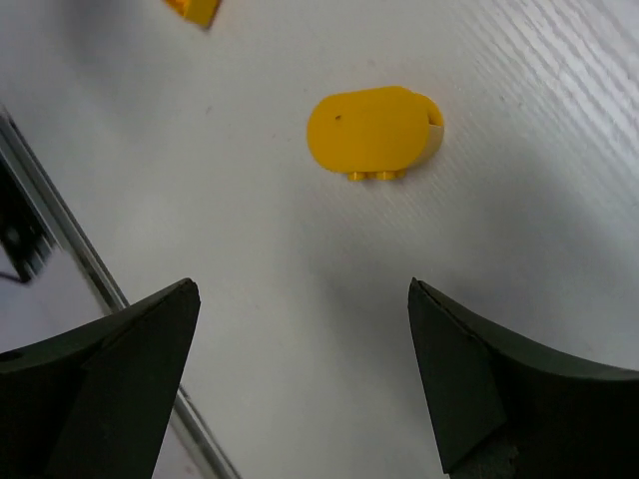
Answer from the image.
Between pixel (412,226) and pixel (185,439), which is at greater depth?
pixel (185,439)
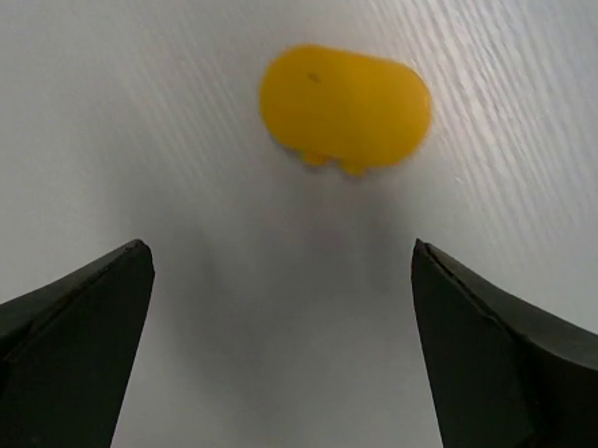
Between pixel (499,331) and pixel (389,249), which is at greater depth?
pixel (389,249)
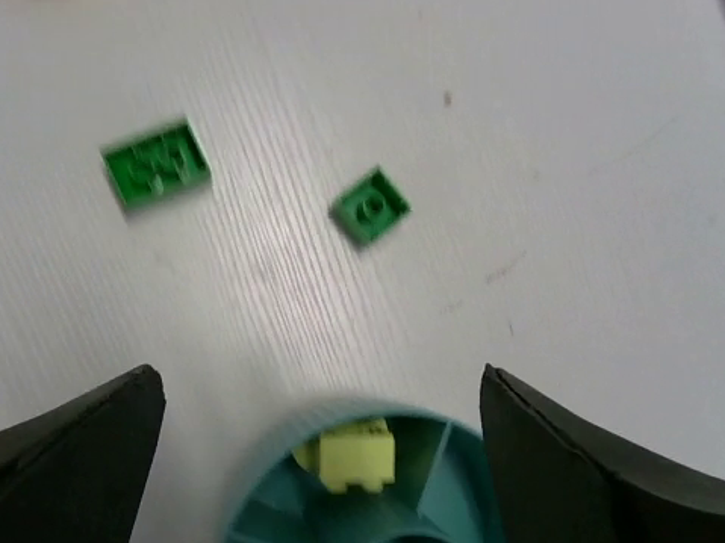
Between pixel (684,217) and pixel (283,260), which is at greater depth?
pixel (684,217)
